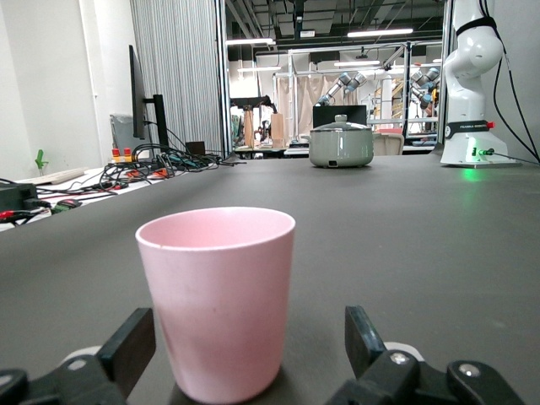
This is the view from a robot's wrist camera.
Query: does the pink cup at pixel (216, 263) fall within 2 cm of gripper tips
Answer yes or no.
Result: no
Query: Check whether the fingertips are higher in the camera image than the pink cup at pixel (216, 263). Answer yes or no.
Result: no
